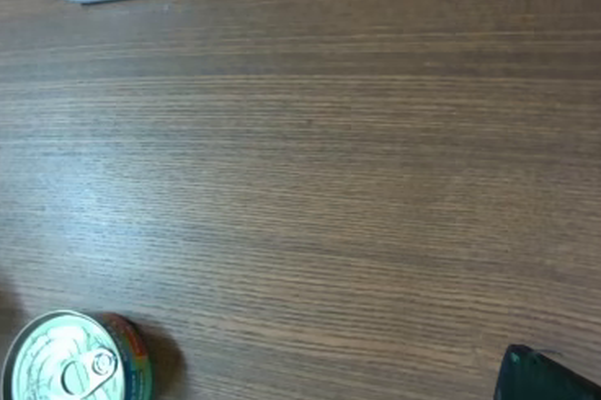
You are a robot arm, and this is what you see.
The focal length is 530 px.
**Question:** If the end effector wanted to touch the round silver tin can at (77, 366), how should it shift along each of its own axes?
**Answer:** Left: 0.086 meters / down: 0.133 meters / forward: 0.135 meters.

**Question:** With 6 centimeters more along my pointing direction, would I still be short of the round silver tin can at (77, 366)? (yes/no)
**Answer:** Yes.

